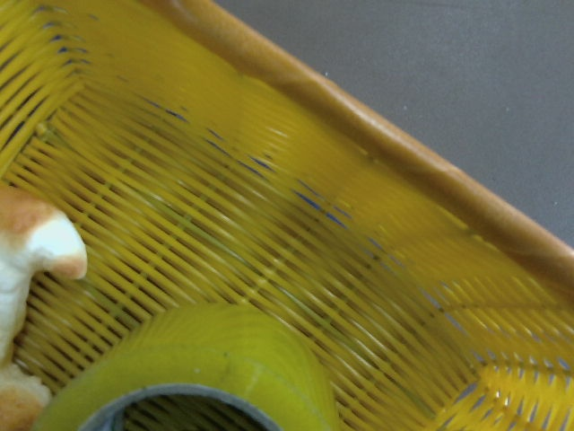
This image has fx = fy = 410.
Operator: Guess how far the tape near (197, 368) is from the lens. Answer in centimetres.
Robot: 12.4
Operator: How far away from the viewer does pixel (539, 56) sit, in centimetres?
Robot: 18.3
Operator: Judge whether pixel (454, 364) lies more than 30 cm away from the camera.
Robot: nope
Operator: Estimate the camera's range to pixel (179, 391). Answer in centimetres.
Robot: 12.5
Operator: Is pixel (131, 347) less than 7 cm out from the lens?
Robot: nope
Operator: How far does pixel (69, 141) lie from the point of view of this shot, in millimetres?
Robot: 179
